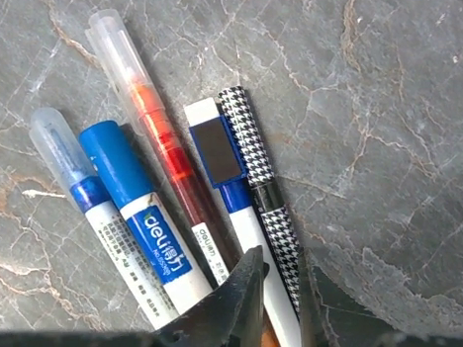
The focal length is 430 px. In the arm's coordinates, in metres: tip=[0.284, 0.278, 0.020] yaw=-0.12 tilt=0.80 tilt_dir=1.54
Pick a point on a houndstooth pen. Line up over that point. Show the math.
Houndstooth pen: pixel (259, 167)
Spot straight below the gripper: (283, 252)
Offset right in the picture ≈ -0.009 m
Offset up in the picture ≈ 0.031 m
Picture right, in the arm's axes = (cos(yaw), sin(yaw)) = (cos(-0.12), sin(-0.12)) = (0.993, -0.120)
Picture up, in the arm's axes = (-sin(yaw), cos(yaw)) = (0.120, 0.993)
Move = offset right · picture right + offset up · picture up = -0.009 · (0.993, -0.120) + 0.031 · (0.120, 0.993) = (-0.005, 0.032) m
New position = tip + move = (0.284, 0.278) + (-0.005, 0.032) = (0.279, 0.310) m
Length of the move = √((-0.005)² + 0.032²) = 0.032 m
Lined up before the move (within 0.02 m)? 0.032 ≥ 0.02, so no
